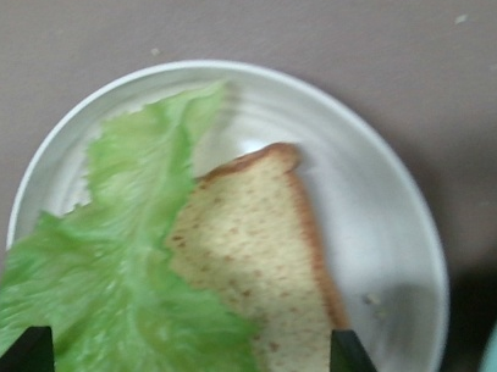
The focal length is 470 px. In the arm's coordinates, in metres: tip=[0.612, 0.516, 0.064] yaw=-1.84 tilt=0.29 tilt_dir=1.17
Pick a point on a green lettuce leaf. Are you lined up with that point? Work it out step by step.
Green lettuce leaf: at (158, 371)
Spot straight below the gripper: (213, 320)
Offset right in the image ≈ -0.018 m
Offset up in the image ≈ -0.016 m
Image right, in the arm's axes = (cos(yaw), sin(yaw)) = (cos(-1.84), sin(-1.84)) = (-0.266, -0.964)
Image up, in the arm's axes = (-sin(yaw), cos(yaw)) = (0.964, -0.266)
Move = offset right × image right + offset up × image up = -0.018 × (-0.266, -0.964) + (-0.016) × (0.964, -0.266) = (-0.011, 0.022) m
Goal = tip + move = (0.612, 0.516) + (-0.011, 0.022) = (0.601, 0.538) m
Distance to move = √((-0.011)² + 0.022²) = 0.025 m
Lined up (within 0.02 m)? 0.025 ≥ 0.02, so no
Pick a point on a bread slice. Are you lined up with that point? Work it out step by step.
Bread slice: at (244, 240)
Spot straight below the gripper: (213, 320)
Offset right in the image ≈ 0.006 m
Offset up in the image ≈ 0.026 m
Image right, in the arm's axes = (cos(yaw), sin(yaw)) = (cos(-1.84), sin(-1.84)) = (-0.266, -0.964)
Image up, in the arm's axes = (-sin(yaw), cos(yaw)) = (0.964, -0.266)
Move = offset right × image right + offset up × image up = 0.006 × (-0.266, -0.964) + 0.026 × (0.964, -0.266) = (0.023, -0.013) m
Goal = tip + move = (0.612, 0.516) + (0.023, -0.013) = (0.635, 0.503) m
Distance to move = √(0.023² + (-0.013)²) = 0.026 m
Lined up (within 0.02 m)? 0.026 ≥ 0.02, so no
